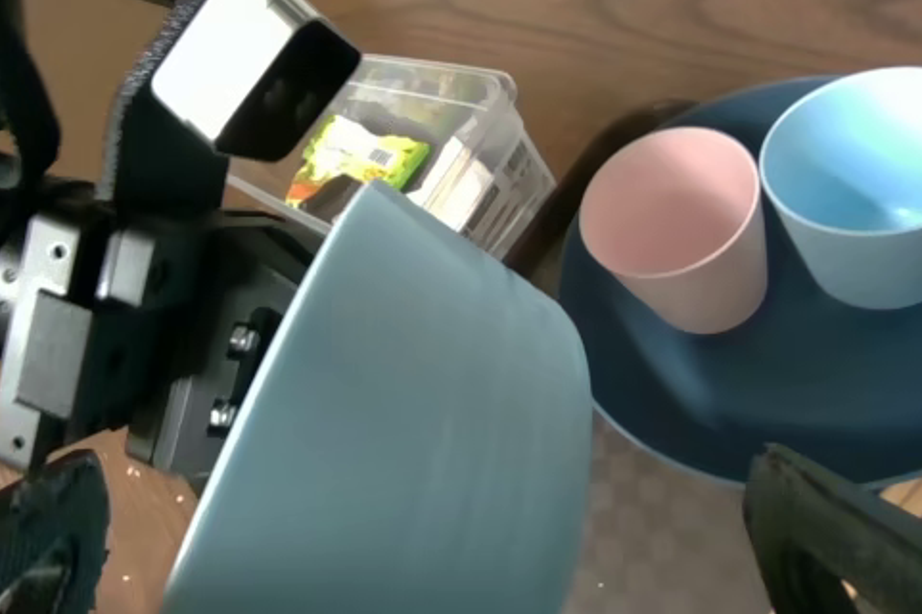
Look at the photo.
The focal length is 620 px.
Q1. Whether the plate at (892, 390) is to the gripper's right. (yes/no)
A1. Yes

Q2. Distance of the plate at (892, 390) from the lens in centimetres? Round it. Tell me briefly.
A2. Roughly 26 centimeters from the viewpoint.

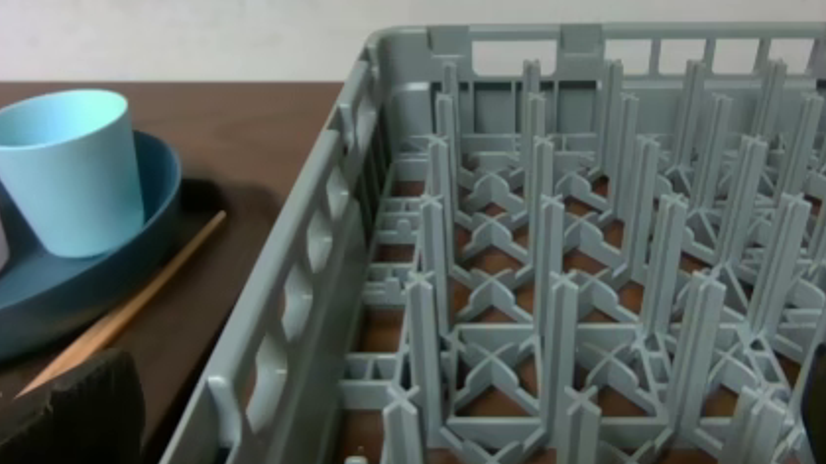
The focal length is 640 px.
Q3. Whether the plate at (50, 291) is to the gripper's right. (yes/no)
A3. No

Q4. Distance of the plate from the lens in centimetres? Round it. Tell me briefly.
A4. Roughly 30 centimeters from the viewpoint.

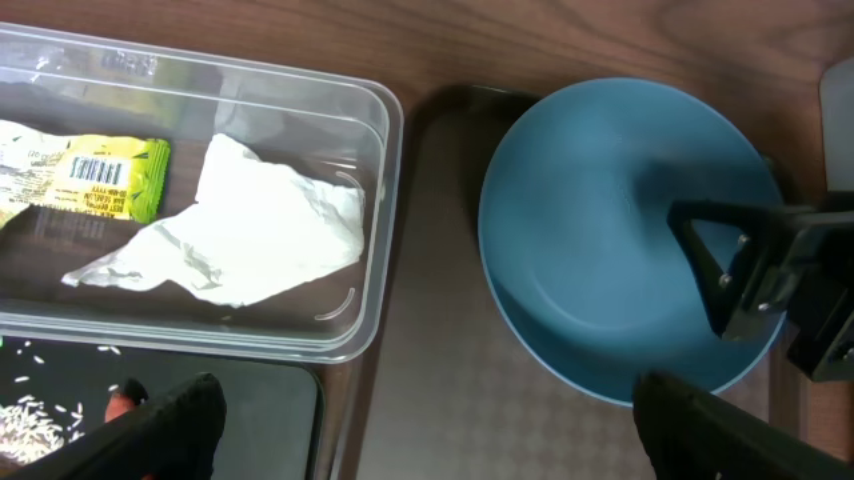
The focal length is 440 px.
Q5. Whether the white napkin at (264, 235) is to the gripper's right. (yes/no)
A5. No

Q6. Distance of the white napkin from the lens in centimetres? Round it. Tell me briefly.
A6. Roughly 26 centimeters from the viewpoint.

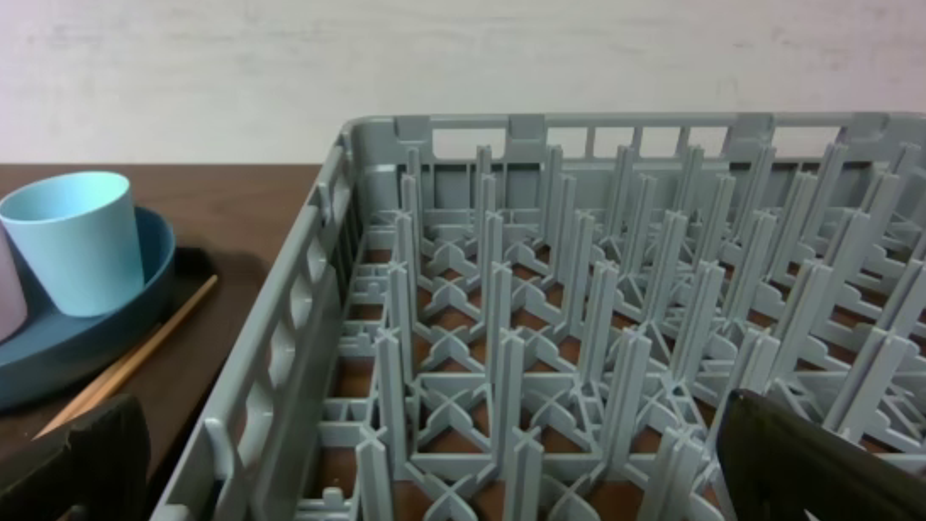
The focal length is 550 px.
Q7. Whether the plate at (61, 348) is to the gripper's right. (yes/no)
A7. No

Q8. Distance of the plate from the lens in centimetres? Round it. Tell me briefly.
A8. Roughly 29 centimeters from the viewpoint.

